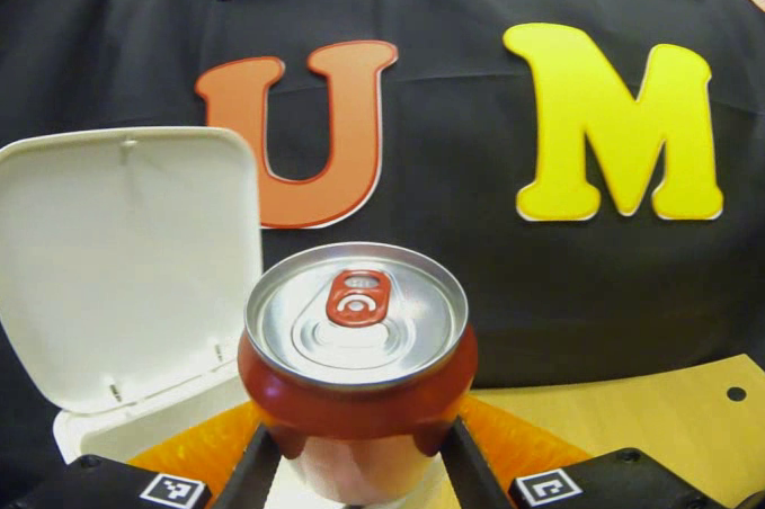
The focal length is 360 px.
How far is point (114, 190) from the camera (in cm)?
15.6
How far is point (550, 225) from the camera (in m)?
0.41
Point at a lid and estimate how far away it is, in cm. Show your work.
Location: (356, 312)
Opposite edges: (246, 315), (466, 315)
Apparent span = 466 - 246 = 220 px
True span: about 5.9 cm
Distance from the camera = focal length * true span / apparent span = 360 * 5.9 / 220 = 9.7 cm
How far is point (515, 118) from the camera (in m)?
0.39
